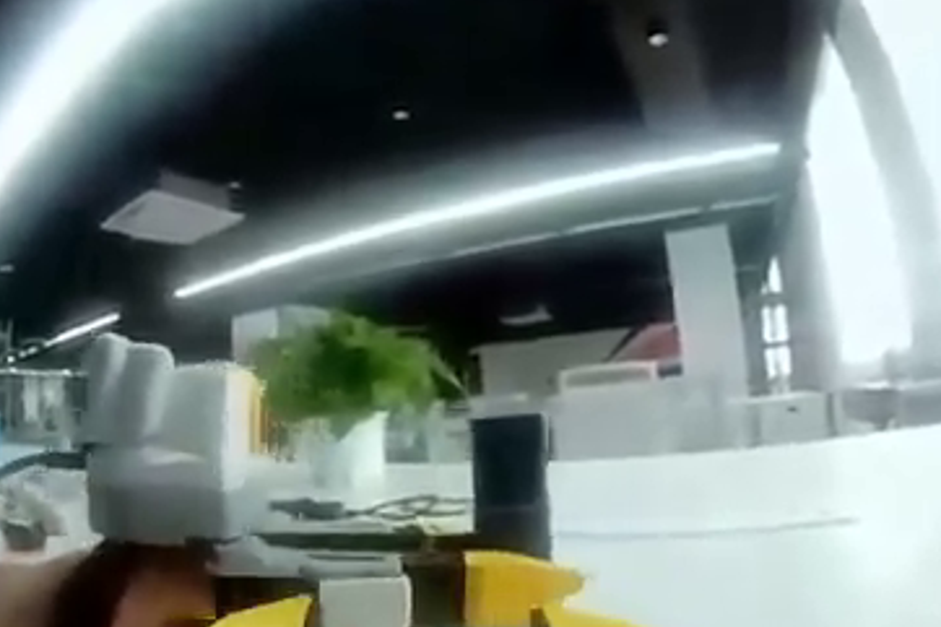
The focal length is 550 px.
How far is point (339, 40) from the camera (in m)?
2.426
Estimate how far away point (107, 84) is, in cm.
232.4
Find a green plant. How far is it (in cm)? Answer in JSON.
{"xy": [334, 375], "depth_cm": 91.4}
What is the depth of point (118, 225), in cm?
358.5
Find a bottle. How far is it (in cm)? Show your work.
Location: (508, 474)
Opposite edges: (474, 487), (547, 484)
Apparent size = sqrt((547 - 474)^2 + (487 - 484)^2) = 73 px
Physical size: about 2.9 cm
Distance from the camera = focal length * physical size / apparent size = 550 * 2.9 / 73 = 21.8 cm
